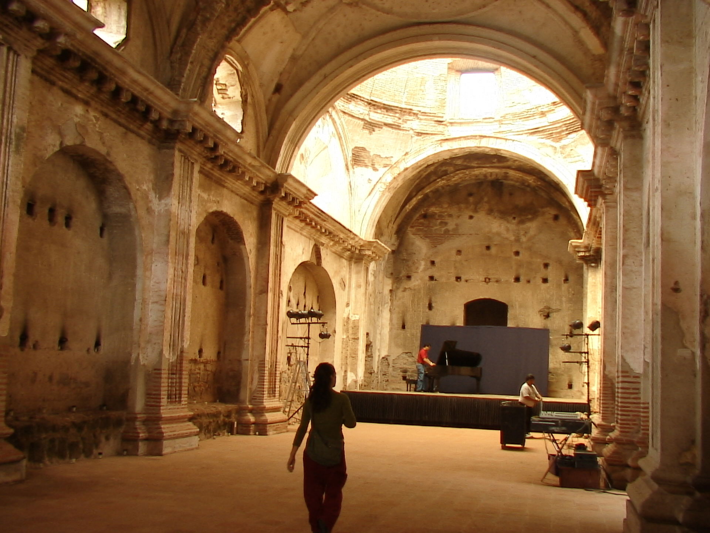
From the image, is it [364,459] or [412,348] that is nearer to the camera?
[364,459]

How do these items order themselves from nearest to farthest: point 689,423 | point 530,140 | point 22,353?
point 689,423 < point 22,353 < point 530,140

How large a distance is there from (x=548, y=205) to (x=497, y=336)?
4.63m

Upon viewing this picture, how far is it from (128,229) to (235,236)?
3.17 metres

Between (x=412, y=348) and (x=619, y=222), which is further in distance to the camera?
(x=412, y=348)

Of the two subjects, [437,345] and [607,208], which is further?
[437,345]

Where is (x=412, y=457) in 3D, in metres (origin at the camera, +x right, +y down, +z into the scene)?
(0.84, 2.78, 10.55)

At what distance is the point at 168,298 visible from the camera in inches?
400

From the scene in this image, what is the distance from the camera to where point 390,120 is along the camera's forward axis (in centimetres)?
1959

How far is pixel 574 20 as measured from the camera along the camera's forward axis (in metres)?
11.0

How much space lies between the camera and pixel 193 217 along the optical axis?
1091cm

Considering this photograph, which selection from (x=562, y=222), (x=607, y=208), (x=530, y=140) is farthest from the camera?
(x=562, y=222)

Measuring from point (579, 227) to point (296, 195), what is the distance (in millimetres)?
11619

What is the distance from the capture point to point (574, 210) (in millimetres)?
21266

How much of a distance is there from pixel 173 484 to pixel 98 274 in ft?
11.5

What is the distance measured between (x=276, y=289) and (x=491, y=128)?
8895mm

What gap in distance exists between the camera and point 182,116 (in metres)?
10.3

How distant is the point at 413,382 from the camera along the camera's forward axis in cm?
2069

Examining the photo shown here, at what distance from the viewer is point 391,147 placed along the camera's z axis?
19.8m

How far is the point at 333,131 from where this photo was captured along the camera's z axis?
18.5 metres

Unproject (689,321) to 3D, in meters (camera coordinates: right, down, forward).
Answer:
(2.36, 0.39, 5.13)

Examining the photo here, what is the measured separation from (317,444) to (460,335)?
57.7ft

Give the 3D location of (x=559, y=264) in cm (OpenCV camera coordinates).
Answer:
(643, -6, 2281)
